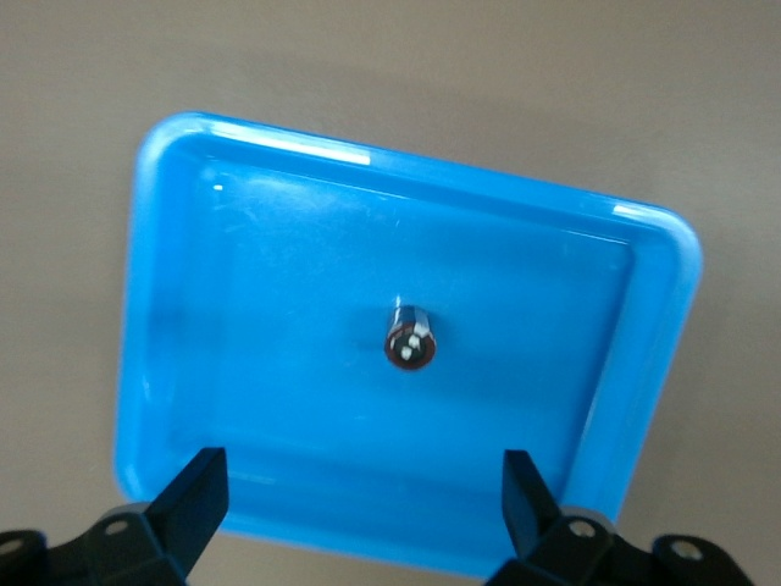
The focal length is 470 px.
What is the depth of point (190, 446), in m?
0.332
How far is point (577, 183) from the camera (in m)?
0.293
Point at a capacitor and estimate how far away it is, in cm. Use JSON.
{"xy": [409, 337], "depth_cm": 27.1}
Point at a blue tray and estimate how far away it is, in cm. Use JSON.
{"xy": [182, 245], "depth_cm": 29.6}
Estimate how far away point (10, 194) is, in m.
0.295
